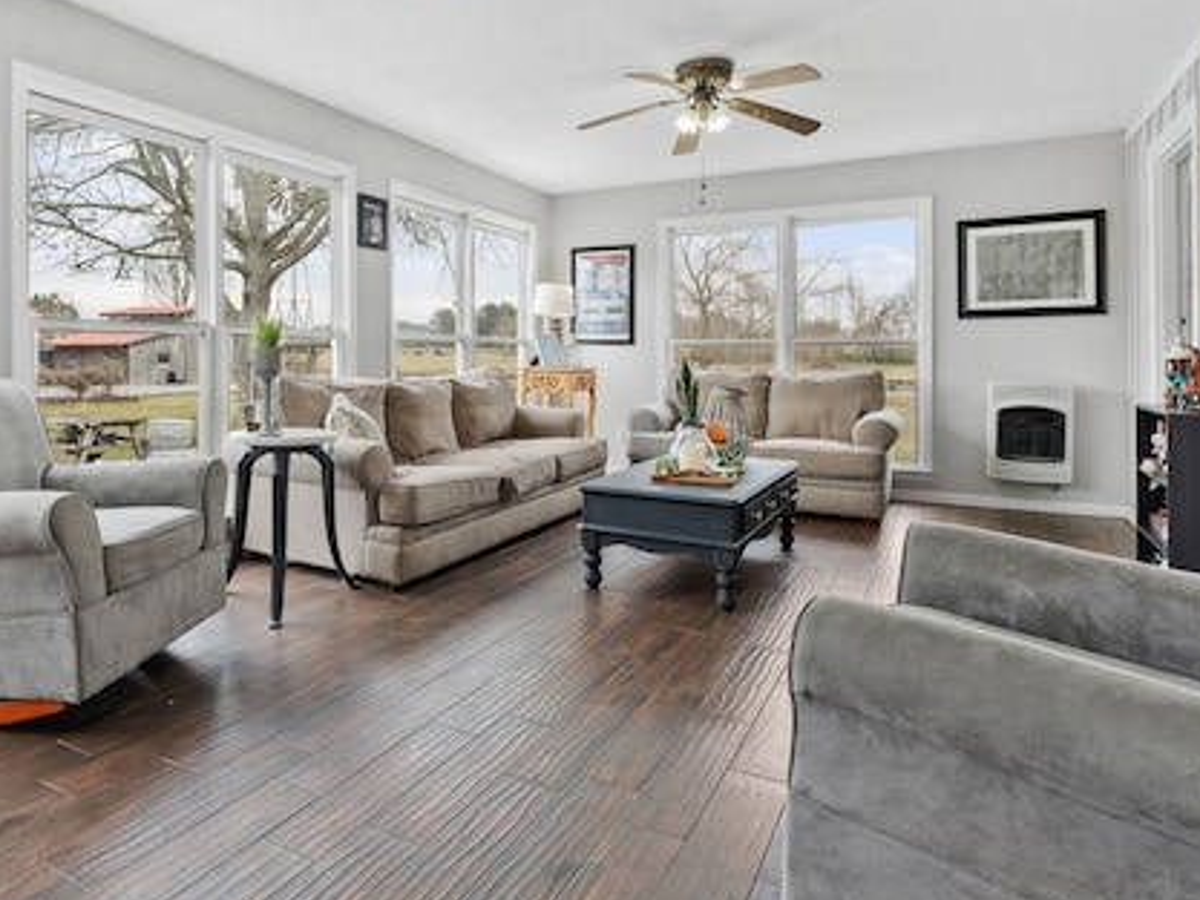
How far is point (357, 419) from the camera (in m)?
3.811
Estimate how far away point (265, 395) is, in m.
3.207
